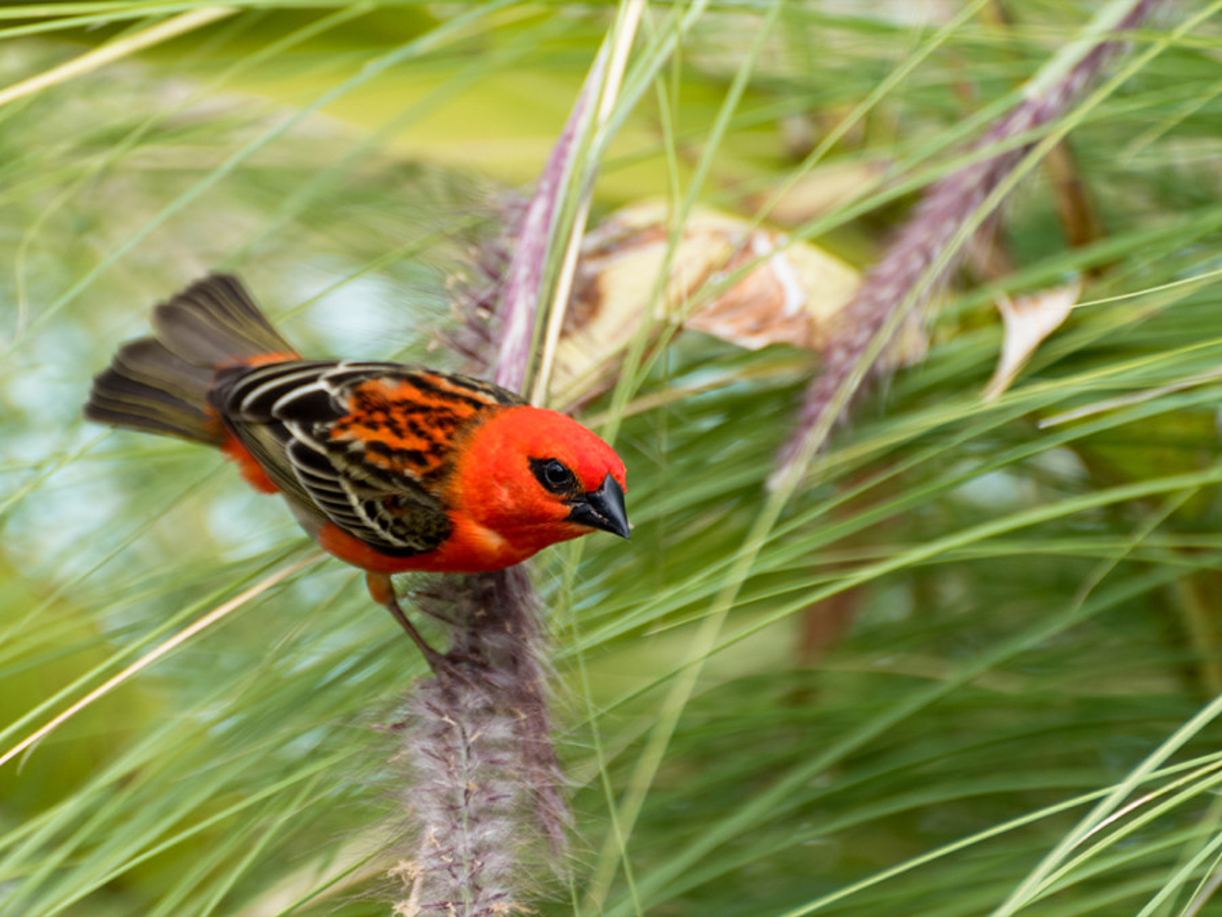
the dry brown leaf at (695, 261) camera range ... 35.3 cm
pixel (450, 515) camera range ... 35.6 cm
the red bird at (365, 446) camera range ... 37.1 cm
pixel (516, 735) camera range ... 28.4 cm
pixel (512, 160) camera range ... 39.4 cm
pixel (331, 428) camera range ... 37.4 cm
